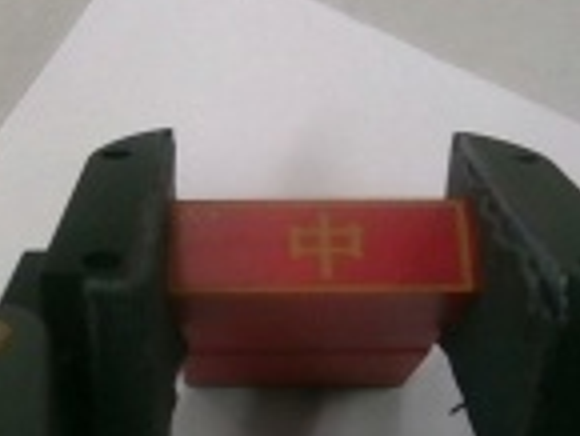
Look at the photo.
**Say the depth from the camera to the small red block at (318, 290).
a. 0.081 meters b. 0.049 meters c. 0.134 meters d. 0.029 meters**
a

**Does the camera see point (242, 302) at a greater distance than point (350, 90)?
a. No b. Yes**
a

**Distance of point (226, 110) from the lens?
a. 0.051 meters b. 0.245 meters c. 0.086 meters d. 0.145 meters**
d

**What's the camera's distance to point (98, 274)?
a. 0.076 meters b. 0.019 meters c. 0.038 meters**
a

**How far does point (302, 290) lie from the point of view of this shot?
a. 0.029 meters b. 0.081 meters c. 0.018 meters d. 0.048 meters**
b

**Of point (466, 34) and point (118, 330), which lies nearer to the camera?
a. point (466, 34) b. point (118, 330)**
b

